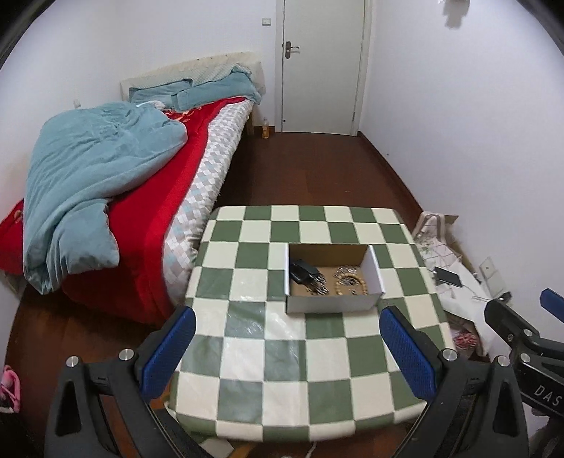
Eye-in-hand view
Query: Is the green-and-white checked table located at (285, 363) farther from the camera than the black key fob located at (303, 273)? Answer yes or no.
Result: no
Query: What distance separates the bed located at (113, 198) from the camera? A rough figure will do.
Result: Estimated at 58cm.
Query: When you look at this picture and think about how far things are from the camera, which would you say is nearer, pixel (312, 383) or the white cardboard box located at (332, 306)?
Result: Looks like pixel (312, 383).
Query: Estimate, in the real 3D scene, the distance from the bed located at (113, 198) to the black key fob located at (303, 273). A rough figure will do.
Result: Looks like 64cm.
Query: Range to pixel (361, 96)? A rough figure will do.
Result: About 203cm.
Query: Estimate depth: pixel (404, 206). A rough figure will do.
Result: Maybe 143cm.
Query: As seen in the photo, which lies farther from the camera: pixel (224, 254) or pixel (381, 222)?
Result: Looks like pixel (381, 222).
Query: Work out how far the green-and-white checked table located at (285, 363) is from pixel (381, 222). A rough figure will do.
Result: About 47cm, straight-line.
